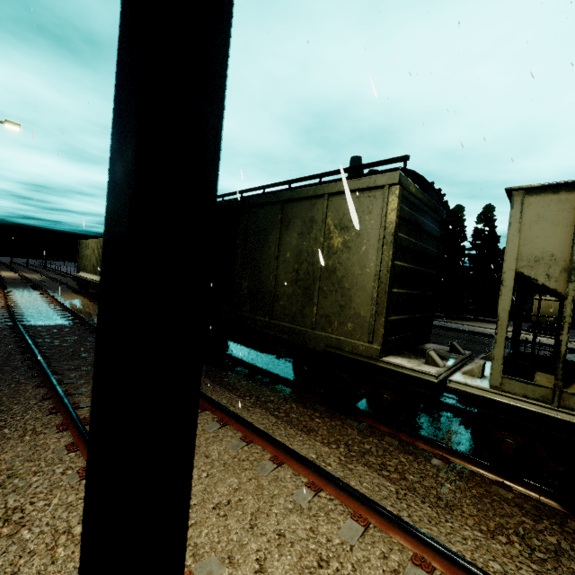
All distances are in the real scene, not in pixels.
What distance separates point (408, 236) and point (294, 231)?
249 centimetres

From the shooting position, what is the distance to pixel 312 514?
11.2ft

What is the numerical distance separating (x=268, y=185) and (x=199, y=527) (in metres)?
7.28

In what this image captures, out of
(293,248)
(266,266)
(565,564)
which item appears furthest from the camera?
(266,266)

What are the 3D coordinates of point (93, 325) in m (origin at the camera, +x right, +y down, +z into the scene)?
(-7.46, 1.47, 11.08)

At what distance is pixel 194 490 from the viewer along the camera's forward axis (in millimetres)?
3629

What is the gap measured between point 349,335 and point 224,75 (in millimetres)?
5392

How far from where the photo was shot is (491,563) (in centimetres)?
304

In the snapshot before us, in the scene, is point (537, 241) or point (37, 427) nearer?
point (537, 241)

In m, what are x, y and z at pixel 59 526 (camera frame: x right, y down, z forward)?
(-2.34, 2.46, 2.96)

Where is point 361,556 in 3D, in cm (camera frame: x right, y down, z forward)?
(76, 276, 295)

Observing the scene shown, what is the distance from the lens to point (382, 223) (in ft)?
17.2

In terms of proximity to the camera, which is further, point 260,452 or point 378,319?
point 378,319

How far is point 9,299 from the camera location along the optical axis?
1631 centimetres

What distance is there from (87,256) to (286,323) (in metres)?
20.0

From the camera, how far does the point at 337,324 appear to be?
5.86m

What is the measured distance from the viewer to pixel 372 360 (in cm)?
537

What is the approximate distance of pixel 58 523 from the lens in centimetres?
299

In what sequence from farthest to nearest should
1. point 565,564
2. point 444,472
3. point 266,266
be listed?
point 266,266 → point 444,472 → point 565,564

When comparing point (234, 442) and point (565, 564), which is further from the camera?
point (234, 442)

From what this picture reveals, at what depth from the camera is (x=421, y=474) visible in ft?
14.4

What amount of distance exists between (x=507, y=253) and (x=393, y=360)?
8.03ft

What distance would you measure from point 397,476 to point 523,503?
162 cm
